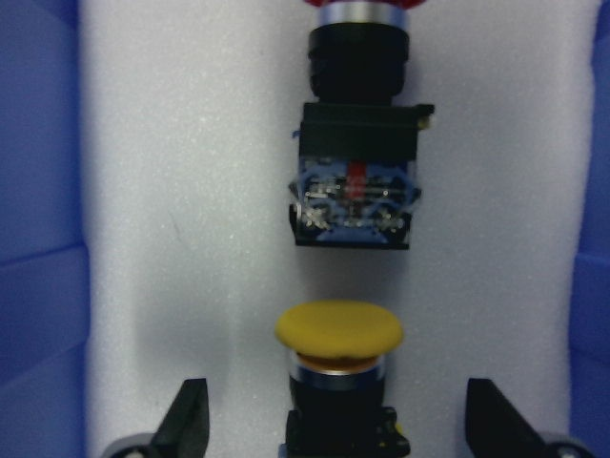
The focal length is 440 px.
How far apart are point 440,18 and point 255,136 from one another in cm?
7.8

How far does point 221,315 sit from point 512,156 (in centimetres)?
12.1

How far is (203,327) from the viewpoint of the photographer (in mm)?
162

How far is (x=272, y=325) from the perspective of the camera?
0.539 feet

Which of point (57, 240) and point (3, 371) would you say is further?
point (57, 240)

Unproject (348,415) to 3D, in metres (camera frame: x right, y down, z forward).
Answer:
(0.012, 0.056, 0.131)

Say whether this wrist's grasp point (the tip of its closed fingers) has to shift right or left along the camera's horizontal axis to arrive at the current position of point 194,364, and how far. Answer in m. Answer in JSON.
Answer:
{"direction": "left", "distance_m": 0.054}

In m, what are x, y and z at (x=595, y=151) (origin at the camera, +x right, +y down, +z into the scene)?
(0.104, -0.028, 0.160)

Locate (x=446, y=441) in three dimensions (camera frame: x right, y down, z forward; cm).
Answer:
(5.2, 8.1, 16.8)

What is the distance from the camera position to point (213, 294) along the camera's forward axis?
0.534 feet

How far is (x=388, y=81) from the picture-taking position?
0.132 meters

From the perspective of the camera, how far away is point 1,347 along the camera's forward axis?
121 mm

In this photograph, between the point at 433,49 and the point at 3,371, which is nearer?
the point at 3,371

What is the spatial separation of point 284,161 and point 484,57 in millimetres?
81

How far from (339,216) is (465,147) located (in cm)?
6.1

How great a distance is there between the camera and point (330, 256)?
164 millimetres

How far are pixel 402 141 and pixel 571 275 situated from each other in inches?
3.65

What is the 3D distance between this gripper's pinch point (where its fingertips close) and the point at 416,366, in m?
0.030

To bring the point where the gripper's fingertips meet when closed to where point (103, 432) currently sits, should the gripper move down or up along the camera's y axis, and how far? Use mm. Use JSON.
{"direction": "down", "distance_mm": 19}

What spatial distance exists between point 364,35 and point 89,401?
0.160 metres

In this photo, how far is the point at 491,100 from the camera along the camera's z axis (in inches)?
6.28

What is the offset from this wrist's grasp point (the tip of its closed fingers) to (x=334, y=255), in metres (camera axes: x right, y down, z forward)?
(-0.003, -0.048, 0.003)

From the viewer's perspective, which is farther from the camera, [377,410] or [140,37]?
[140,37]

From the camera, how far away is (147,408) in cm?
16.4

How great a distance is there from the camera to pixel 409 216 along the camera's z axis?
131 millimetres
